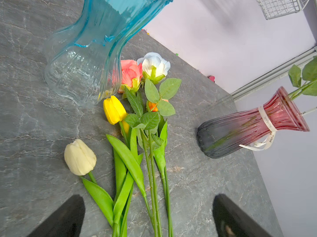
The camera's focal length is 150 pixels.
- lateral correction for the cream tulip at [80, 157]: left
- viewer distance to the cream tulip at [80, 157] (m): 0.19
